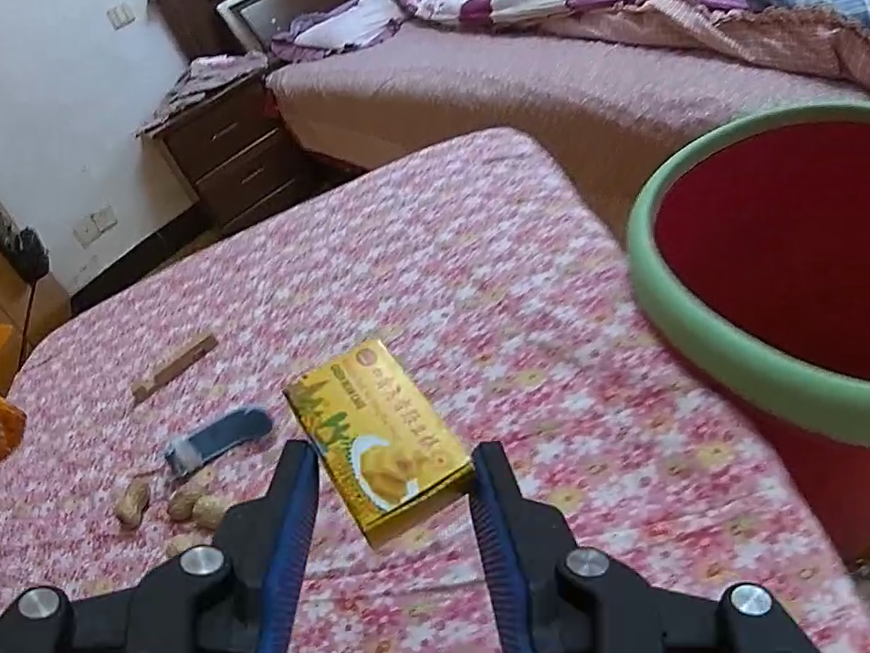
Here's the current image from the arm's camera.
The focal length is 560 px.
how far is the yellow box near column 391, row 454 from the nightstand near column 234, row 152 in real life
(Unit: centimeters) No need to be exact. 190 cm
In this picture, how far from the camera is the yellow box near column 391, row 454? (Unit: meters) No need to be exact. 0.11 m
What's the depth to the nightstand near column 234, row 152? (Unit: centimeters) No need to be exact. 184 cm
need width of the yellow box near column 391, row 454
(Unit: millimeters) 26 mm
